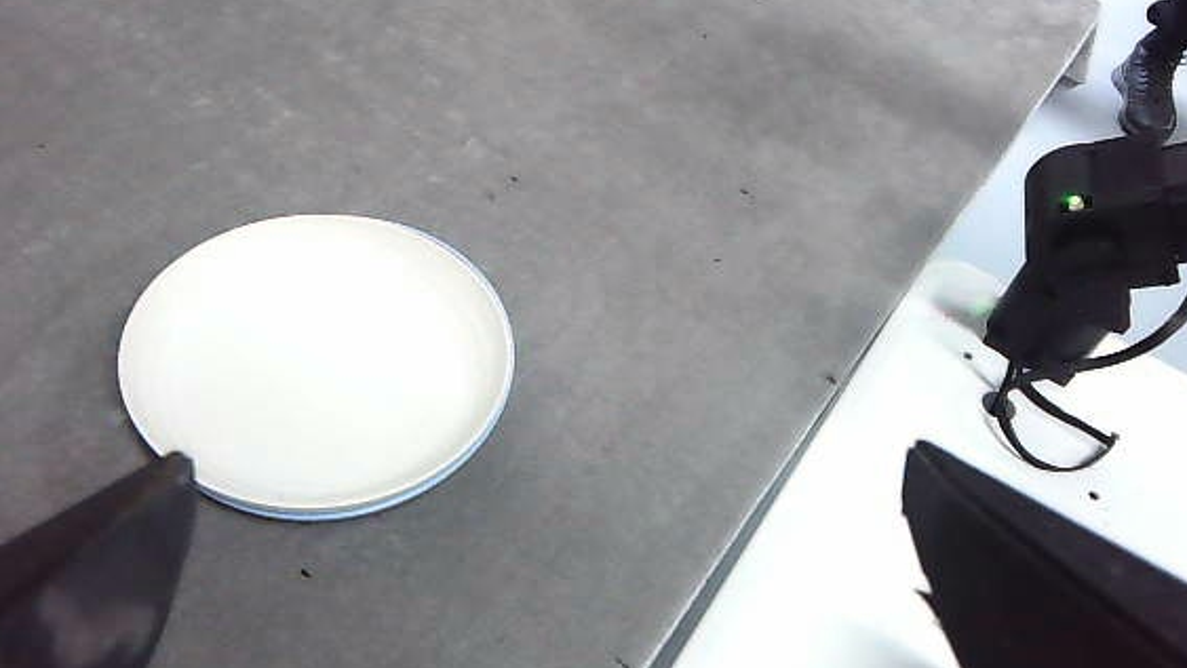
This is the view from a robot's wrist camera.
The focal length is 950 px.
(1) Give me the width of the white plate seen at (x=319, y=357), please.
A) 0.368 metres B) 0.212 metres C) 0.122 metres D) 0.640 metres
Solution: B) 0.212 metres
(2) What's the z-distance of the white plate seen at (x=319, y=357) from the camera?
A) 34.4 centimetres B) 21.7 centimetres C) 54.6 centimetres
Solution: C) 54.6 centimetres
